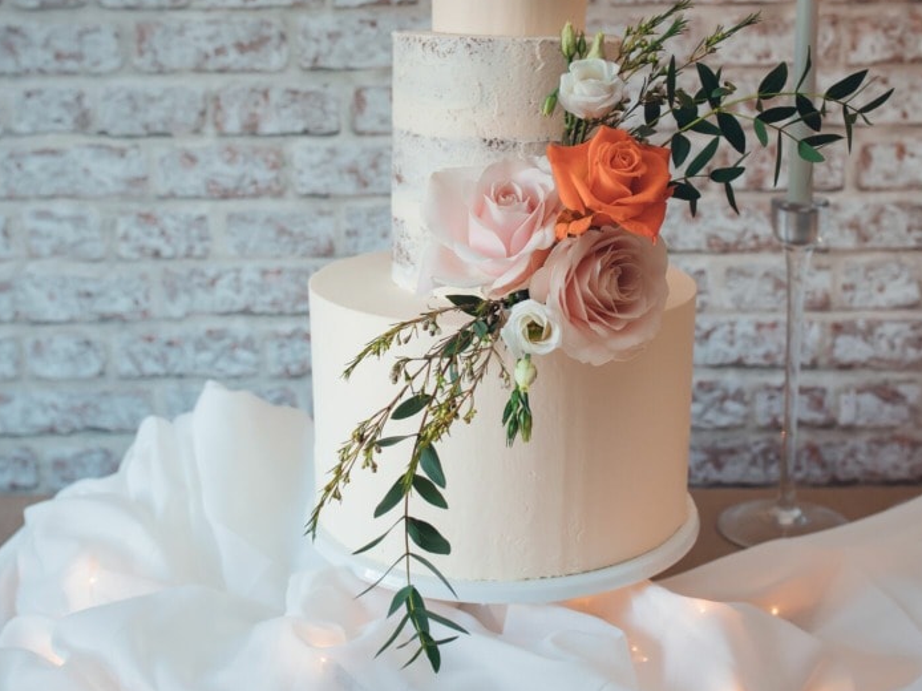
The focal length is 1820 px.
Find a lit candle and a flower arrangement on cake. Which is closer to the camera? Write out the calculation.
Lit candle: at (807, 17), depth ≈ 150.5 cm
Flower arrangement on cake: at (562, 254), depth ≈ 113.6 cm
Compare the depths: 113.6 < 150.5
Answer: flower arrangement on cake
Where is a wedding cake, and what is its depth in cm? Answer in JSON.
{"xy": [490, 120], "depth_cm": 125.2}
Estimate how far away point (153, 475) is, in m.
1.456
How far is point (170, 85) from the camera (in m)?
1.821
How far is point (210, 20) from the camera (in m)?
1.808
